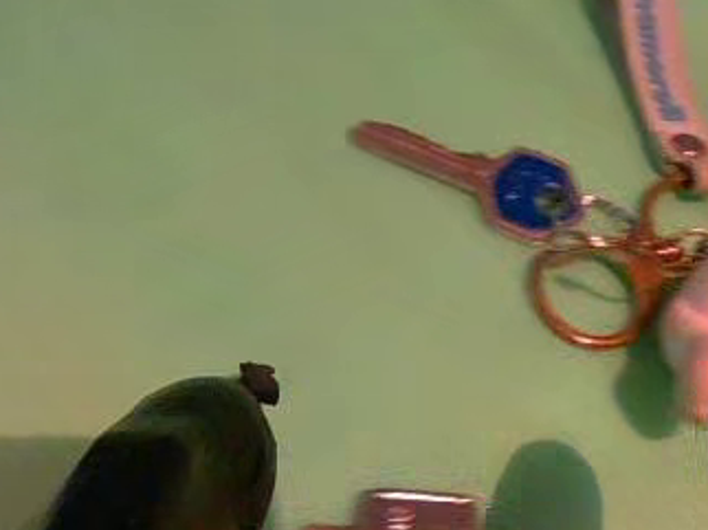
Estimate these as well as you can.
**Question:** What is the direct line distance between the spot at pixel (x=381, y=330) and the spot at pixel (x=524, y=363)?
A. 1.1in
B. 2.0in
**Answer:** A. 1.1in

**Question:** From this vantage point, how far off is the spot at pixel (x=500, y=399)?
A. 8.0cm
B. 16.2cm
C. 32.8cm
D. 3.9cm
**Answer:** B. 16.2cm

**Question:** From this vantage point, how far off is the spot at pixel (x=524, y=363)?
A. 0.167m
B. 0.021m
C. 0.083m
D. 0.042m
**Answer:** A. 0.167m

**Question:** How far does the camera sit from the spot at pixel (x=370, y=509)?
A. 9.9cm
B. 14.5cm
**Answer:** B. 14.5cm

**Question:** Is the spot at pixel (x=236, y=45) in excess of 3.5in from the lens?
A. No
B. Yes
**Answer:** B. Yes

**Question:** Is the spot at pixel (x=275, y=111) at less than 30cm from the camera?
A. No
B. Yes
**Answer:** B. Yes

